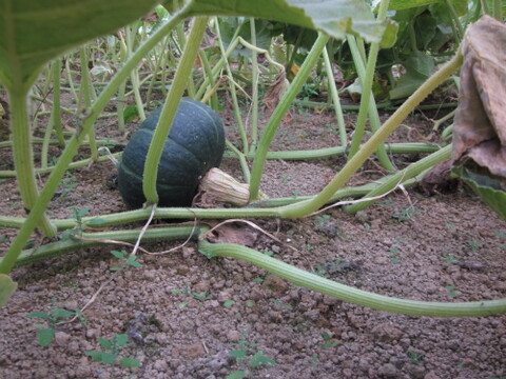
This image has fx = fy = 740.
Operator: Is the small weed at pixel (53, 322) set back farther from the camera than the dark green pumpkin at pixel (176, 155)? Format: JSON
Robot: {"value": false}
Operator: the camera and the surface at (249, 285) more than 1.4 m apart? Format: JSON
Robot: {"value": false}
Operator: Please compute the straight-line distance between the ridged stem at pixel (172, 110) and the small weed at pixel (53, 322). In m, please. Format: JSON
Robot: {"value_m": 0.260}
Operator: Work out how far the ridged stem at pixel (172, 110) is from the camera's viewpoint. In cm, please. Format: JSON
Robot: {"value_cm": 79.6}
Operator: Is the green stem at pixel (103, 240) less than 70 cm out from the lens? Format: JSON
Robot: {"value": false}
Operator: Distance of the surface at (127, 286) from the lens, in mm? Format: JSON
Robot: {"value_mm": 873}
